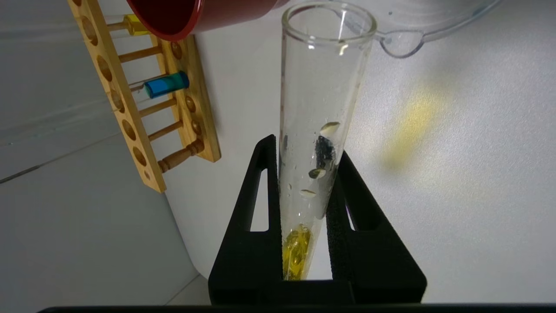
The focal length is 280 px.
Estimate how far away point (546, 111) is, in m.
0.134
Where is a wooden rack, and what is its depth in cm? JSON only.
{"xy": [176, 53], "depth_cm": 29.4}
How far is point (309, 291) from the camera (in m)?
0.062
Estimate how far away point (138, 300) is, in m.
0.593
